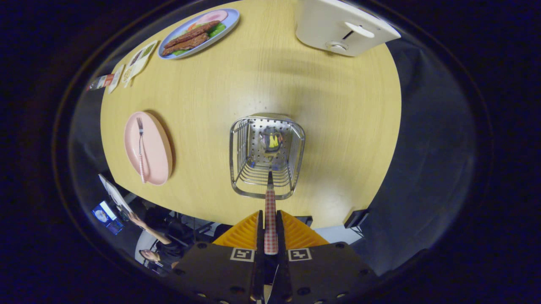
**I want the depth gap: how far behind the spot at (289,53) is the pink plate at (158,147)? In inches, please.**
about 2.5 inches

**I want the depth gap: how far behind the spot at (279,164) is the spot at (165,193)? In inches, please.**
about 1.9 inches

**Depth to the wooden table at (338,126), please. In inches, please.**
about 8.7 inches

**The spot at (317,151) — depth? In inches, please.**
about 9.4 inches

